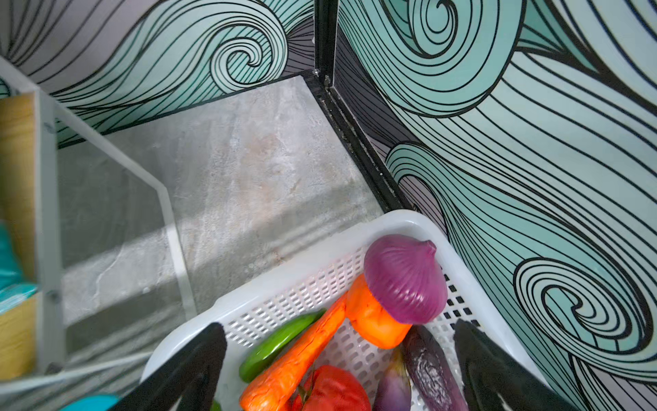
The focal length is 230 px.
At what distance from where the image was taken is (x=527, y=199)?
0.738ft

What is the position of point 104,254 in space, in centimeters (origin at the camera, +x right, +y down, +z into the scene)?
(-29.0, 6.1, 28.7)

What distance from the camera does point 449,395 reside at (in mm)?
217

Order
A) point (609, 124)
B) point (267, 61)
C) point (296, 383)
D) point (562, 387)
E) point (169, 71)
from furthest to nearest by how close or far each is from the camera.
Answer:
1. point (267, 61)
2. point (169, 71)
3. point (562, 387)
4. point (296, 383)
5. point (609, 124)

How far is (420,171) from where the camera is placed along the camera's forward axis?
349 mm

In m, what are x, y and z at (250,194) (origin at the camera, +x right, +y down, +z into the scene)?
(-0.125, -0.011, 0.333)

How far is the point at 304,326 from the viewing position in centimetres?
24.8

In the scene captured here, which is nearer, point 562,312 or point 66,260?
point 562,312

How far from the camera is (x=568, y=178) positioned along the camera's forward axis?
188mm

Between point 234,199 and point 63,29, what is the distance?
269 millimetres

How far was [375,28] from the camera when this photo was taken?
0.31 metres

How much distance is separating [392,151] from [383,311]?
0.25 meters

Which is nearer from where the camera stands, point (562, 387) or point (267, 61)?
point (562, 387)

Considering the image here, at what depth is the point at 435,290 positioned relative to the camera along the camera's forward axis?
181 mm

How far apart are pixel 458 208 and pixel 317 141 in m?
0.23

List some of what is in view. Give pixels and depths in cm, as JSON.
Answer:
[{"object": "purple onion", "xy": [406, 277], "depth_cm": 18.0}, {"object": "eggplant", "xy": [433, 370], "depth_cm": 22.2}, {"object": "orange vegetable", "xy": [376, 320], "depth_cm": 21.5}, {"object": "carrot", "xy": [306, 352], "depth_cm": 22.7}, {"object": "white basket", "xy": [313, 265], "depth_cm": 20.2}, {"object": "red tomato", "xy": [333, 390], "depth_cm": 19.4}]

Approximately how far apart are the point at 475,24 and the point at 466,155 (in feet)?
0.39

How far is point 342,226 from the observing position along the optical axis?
1.063 ft
